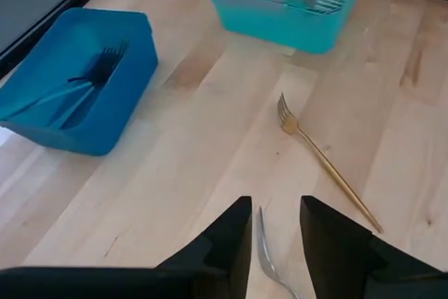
> When handing tools across in bottom-to-top image order, which of the slim silver-ended utensil at (268, 268) or the gold fork at (291, 126) passes over last? Return JSON.
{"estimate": "the gold fork"}
> If objects in the photo were listed from top to bottom, which of the slim silver-ended utensil at (268, 268) or the gold fork at (291, 126) would come later? Return JSON.
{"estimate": "the slim silver-ended utensil"}
